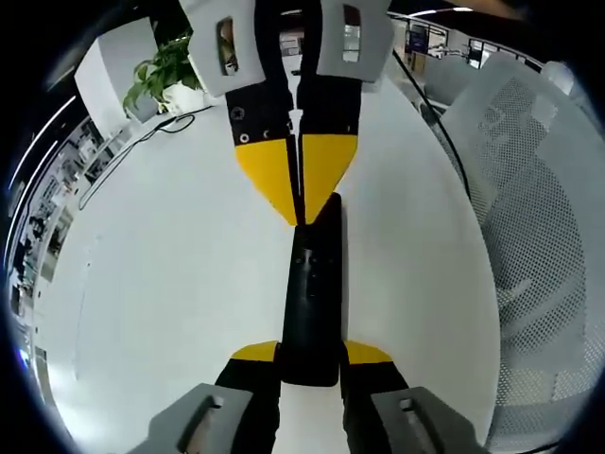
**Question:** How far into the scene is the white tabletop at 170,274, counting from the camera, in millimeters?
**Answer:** 168

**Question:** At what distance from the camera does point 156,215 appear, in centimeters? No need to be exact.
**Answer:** 22

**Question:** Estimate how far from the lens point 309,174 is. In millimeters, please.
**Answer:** 98

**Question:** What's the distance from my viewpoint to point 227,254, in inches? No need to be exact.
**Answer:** 7

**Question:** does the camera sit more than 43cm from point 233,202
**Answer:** No.

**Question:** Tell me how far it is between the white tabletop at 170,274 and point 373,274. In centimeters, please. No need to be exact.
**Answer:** 20

